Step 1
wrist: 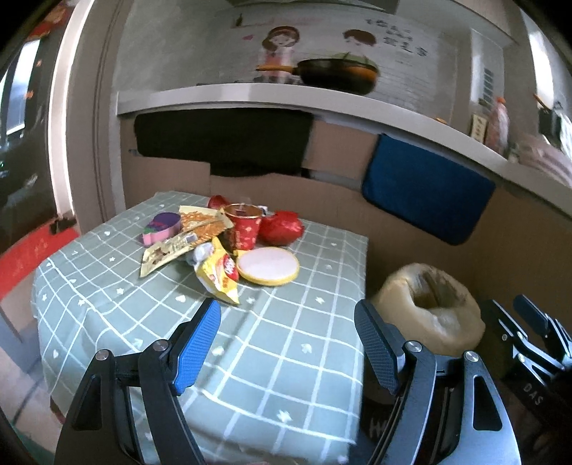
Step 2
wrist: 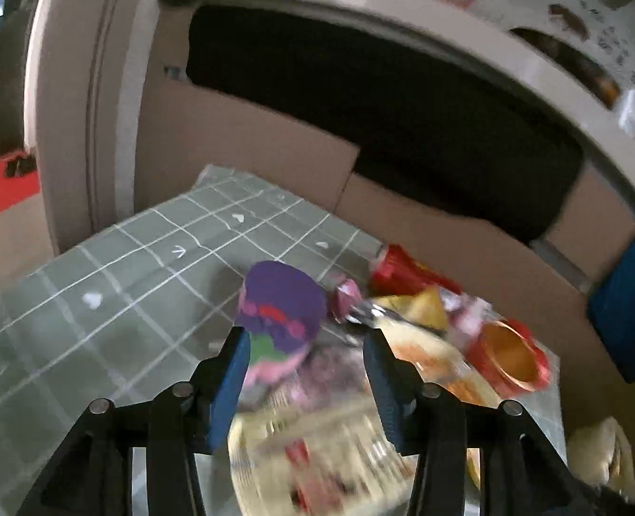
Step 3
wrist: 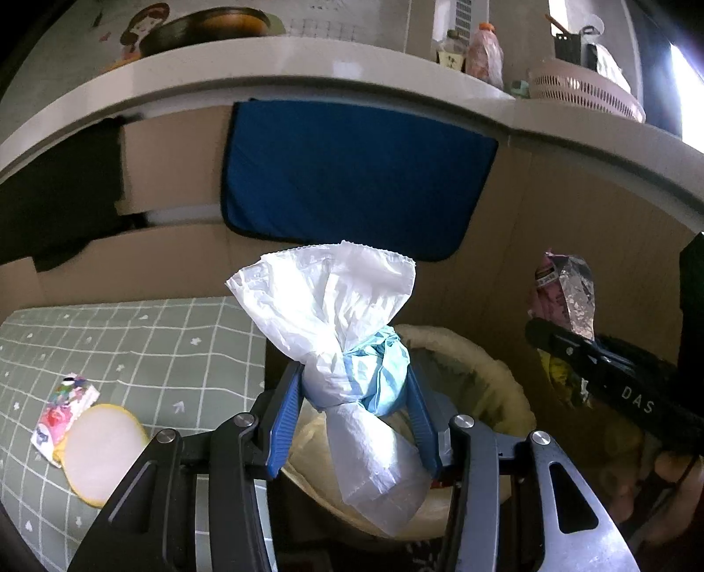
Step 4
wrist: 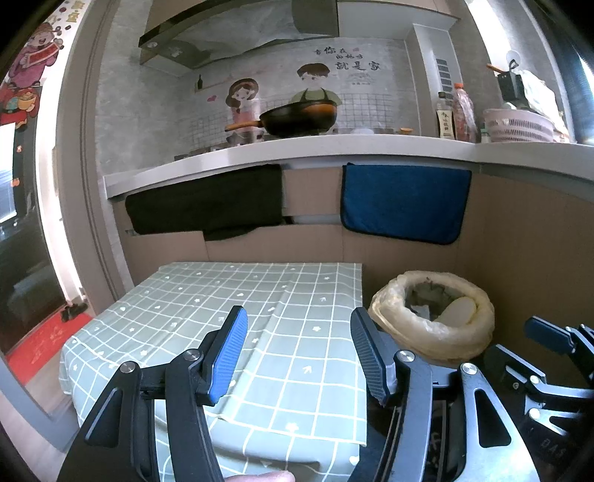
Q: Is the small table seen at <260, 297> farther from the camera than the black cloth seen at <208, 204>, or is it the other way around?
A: black cloth
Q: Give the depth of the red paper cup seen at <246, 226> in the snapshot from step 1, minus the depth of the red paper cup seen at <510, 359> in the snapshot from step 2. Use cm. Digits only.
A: 18.1
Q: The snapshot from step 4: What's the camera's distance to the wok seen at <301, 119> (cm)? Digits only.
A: 70.8
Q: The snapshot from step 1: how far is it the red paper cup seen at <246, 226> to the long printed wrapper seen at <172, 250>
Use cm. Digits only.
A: 13.4
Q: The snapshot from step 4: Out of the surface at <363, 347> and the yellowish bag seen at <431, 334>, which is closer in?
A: surface at <363, 347>
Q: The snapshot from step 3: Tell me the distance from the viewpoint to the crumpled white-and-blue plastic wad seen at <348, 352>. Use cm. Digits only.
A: 11.2
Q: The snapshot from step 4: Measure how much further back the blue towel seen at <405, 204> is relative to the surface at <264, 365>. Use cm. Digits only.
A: 24.9
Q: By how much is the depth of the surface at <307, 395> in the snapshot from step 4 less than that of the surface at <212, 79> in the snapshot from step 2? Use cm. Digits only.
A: 15.9
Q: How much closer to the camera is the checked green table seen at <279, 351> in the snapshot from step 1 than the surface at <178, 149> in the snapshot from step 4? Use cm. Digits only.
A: 91.8
